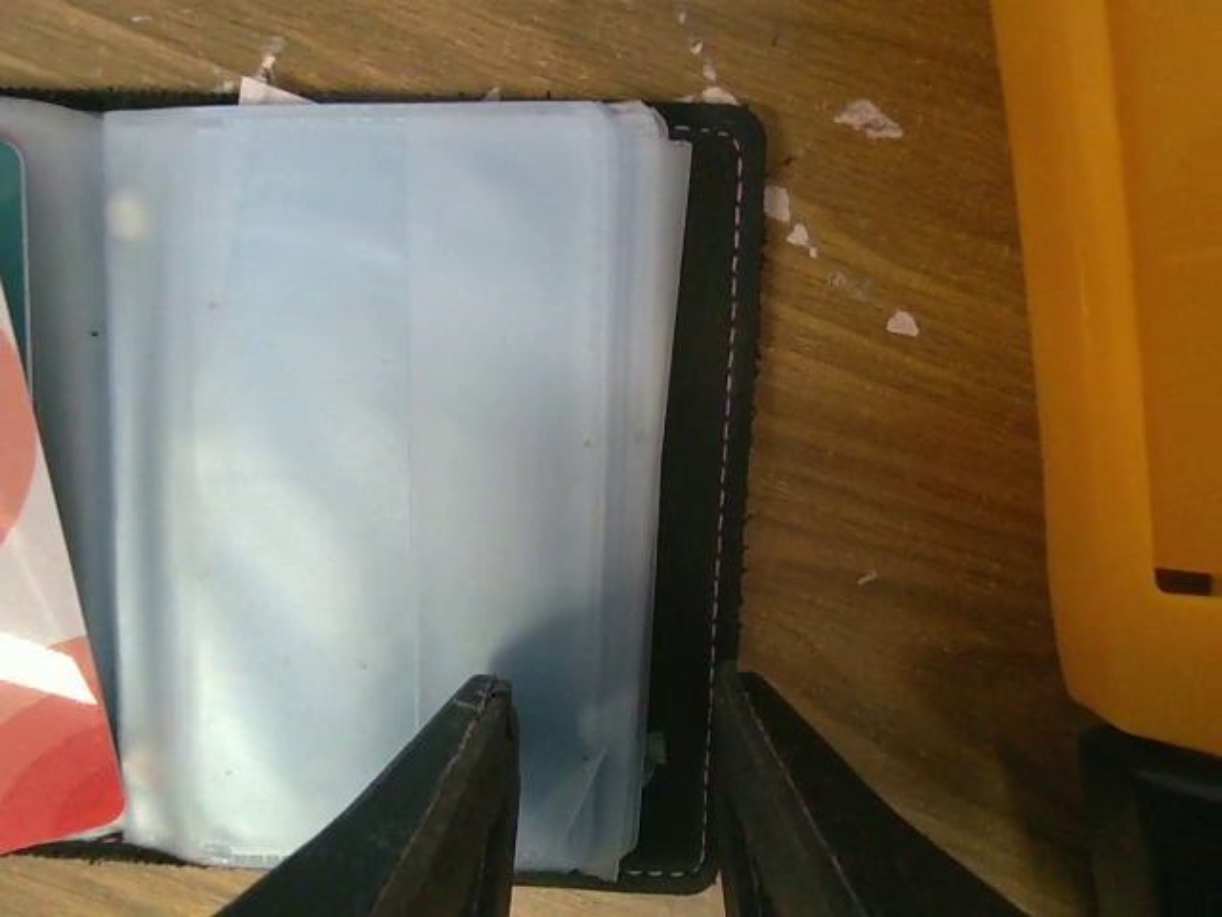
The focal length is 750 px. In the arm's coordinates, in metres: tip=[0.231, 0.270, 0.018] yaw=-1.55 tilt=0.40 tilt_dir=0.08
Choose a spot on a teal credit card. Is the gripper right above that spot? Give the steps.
Teal credit card: at (14, 276)
Going straight down, the gripper lands at: (617, 718)
Offset right in the picture ~ -0.072 m
Offset up in the picture ~ 0.057 m
Picture right, in the arm's axes = (cos(yaw), sin(yaw)) = (cos(-1.55), sin(-1.55)) = (0.021, -1.000)
Picture up, in the arm's axes = (-sin(yaw), cos(yaw)) = (1.000, 0.021)
Move = offset right * picture right + offset up * picture up = -0.072 * (0.021, -1.000) + 0.057 * (1.000, 0.021) = (0.055, 0.073) m
New position = tip + move = (0.231, 0.270) + (0.055, 0.073) = (0.286, 0.343) m
Distance to move = sqrt(0.055**2 + 0.073**2) = 0.091 m
Lined up (within 0.02 m)? 0.091 >= 0.02, so no
